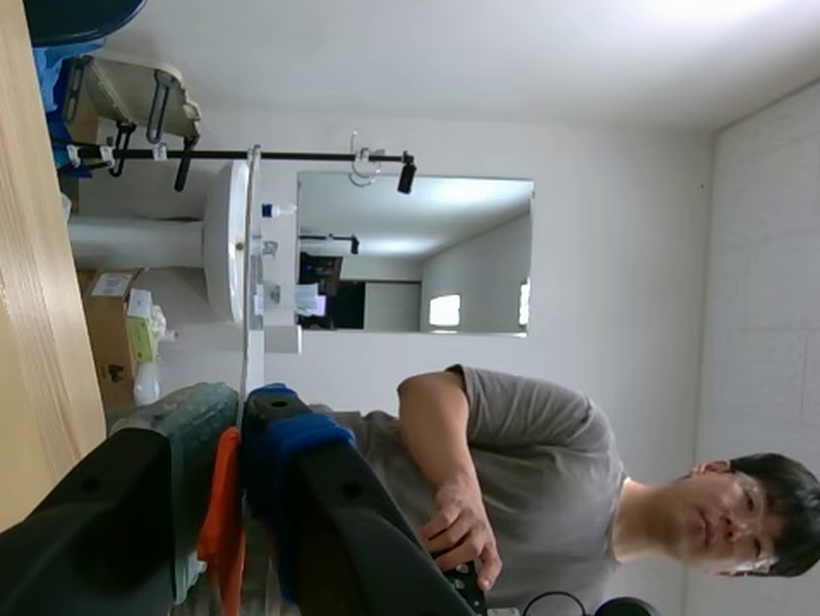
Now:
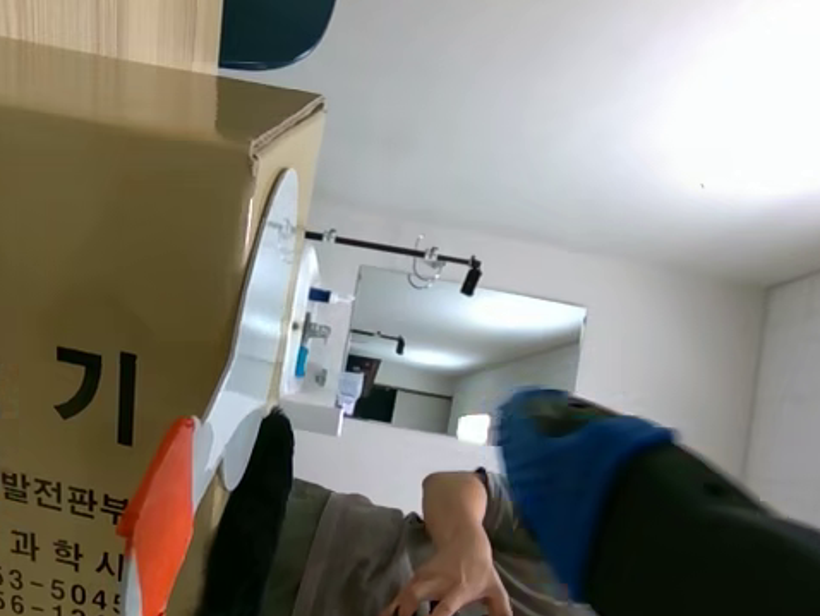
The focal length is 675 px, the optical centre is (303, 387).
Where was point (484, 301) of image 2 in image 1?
[431, 186]
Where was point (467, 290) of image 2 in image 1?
[404, 188]
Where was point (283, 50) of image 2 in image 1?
[107, 15]
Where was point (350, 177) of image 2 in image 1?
[271, 80]
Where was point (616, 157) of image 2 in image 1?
[542, 18]
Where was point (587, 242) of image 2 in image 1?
[527, 111]
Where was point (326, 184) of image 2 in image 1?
[248, 90]
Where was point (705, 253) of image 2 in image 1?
[648, 104]
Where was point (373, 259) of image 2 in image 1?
[308, 167]
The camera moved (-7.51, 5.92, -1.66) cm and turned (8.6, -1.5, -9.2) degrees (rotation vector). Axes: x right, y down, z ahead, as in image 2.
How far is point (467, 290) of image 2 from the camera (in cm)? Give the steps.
In image 1: (404, 188)
Lens distortion: small
Without the rotation = (404, 188) rotated by (-8.6, 1.5, 9.2) degrees = (441, 313)
Shift in x = 441 − 467 = -26 px
Pixels from centre = 441 − 303 = 138 px
Depth = (focal length × move right − pixels from centre × move ahead) / shift = (675 × (-7.51) − 138 × (-1.66)) / (-26) = (-5069.25 − (-229.08)) / (-26) = -4840.17 / (-26) = 186.2 cm
